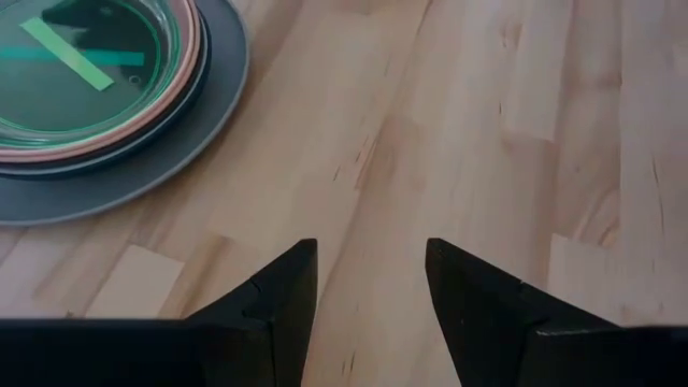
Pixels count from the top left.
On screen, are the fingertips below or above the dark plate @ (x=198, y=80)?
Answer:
Below.
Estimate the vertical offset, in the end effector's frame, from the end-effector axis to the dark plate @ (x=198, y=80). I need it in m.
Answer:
0.049 m up.
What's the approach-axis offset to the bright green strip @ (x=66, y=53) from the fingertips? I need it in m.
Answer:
~0.172 m.
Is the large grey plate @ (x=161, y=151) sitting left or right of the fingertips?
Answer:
Left.
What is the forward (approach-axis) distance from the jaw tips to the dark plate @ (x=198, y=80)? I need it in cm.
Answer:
~18.3 cm.
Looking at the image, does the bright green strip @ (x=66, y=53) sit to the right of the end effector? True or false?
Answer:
False.
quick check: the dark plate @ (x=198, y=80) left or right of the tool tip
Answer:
Left.
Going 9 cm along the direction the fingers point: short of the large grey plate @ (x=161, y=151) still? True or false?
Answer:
True.
